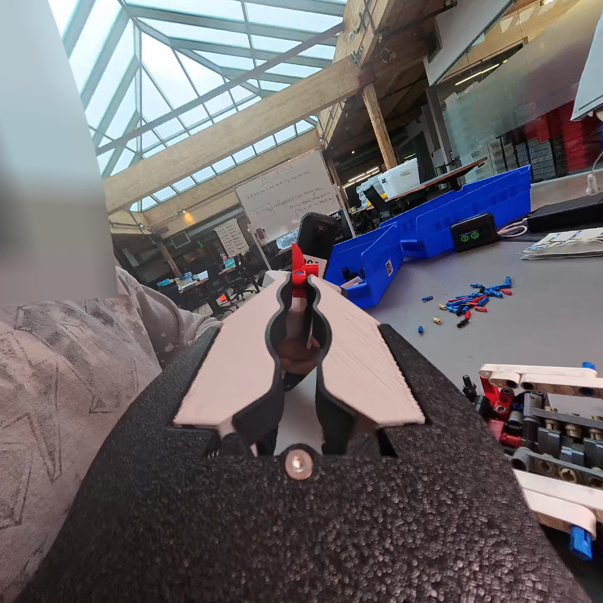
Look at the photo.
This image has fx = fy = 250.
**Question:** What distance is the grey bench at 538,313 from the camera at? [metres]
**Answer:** 0.27

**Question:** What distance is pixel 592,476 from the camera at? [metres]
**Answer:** 0.11

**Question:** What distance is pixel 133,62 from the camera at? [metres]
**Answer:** 4.76

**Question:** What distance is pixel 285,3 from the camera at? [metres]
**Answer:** 4.61

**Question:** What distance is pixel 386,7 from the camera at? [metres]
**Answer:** 3.61

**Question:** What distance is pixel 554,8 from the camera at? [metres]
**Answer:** 3.21

